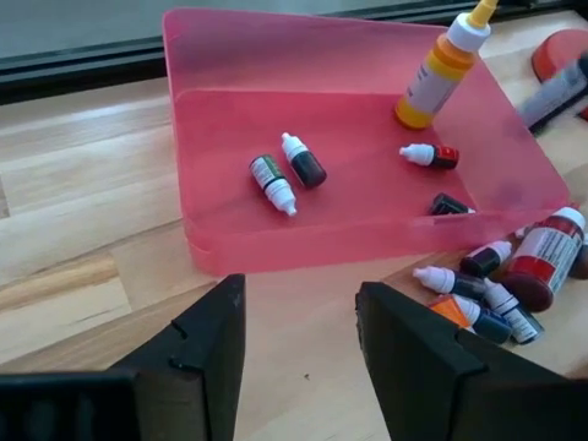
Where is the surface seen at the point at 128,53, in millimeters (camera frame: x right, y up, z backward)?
(-137, 137, -317)

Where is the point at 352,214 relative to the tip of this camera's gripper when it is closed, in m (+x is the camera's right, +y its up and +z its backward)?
(0.040, 0.024, -0.191)

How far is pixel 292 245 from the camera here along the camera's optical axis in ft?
0.746

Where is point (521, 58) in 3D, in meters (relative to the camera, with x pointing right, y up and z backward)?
(0.268, 0.192, -0.484)

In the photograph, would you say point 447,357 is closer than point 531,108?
Yes

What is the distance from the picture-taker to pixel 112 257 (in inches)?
9.38

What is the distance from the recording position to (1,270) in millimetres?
218

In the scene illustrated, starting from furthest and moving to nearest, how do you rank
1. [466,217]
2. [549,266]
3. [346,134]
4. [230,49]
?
[346,134], [230,49], [549,266], [466,217]

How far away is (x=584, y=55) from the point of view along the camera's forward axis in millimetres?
335

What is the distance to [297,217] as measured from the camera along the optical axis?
0.943 ft

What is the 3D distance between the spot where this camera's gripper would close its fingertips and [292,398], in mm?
139

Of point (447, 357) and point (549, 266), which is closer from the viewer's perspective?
point (447, 357)

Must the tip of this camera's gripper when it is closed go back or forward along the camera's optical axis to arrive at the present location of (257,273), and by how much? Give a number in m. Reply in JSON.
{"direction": "forward", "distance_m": 0.148}

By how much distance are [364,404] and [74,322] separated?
0.566 ft

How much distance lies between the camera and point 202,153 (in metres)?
0.296

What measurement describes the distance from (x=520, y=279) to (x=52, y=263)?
0.302 meters

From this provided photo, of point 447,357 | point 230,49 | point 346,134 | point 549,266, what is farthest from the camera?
point 346,134

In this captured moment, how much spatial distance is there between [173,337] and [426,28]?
352 millimetres

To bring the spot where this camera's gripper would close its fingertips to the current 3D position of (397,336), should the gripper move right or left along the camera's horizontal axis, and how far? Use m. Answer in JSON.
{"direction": "right", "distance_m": 0.017}

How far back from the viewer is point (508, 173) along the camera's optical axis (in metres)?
0.313

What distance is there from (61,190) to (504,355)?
0.879 feet

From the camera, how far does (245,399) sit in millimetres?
216

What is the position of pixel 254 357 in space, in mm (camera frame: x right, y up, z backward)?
(-24, -80, -229)

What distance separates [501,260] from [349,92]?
19.4cm

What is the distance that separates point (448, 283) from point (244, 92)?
222 millimetres

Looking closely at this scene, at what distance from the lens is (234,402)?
8.6 centimetres

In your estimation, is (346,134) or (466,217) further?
(346,134)
